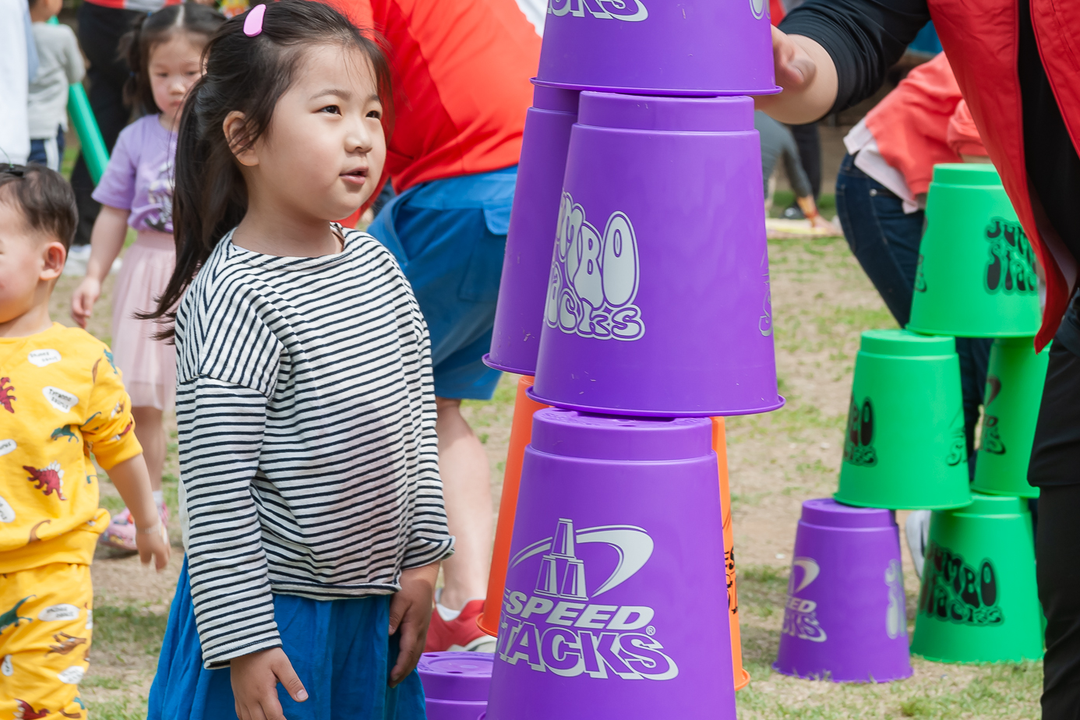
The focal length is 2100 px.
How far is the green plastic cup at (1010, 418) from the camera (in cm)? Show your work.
Opposite edges: (1017, 338), (1004, 496)
Real size ≈ 39.5 cm
Apparent size = √((1017 - 1004)² + (496 - 338)²) = 159 px
Distance from the camera = focal length × real size / apparent size = 2100 × 39.5 / 159 = 521.7 cm
